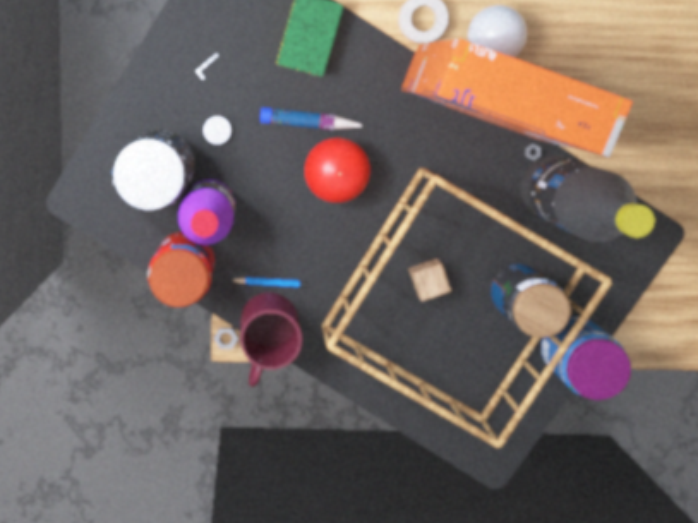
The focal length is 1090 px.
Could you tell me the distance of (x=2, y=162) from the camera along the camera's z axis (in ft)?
5.088

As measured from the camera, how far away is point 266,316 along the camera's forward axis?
4.478 ft

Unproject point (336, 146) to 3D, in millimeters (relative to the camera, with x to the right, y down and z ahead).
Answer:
(-15, -134, 1281)

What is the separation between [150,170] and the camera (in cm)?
118.3

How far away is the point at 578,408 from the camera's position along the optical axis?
7.272 feet

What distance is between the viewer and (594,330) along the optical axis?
4.352 feet

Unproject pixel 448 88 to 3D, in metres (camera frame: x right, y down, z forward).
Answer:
(0.094, -0.166, 1.066)

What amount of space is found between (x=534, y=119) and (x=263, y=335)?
466 mm

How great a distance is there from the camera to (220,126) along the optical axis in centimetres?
130.7

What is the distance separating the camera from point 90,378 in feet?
6.969

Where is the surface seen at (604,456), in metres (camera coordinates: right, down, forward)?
(0.467, 0.361, 2.101)

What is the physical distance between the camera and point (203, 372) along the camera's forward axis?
2.141 meters

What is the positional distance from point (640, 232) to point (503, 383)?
1.248ft

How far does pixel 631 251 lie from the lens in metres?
1.393
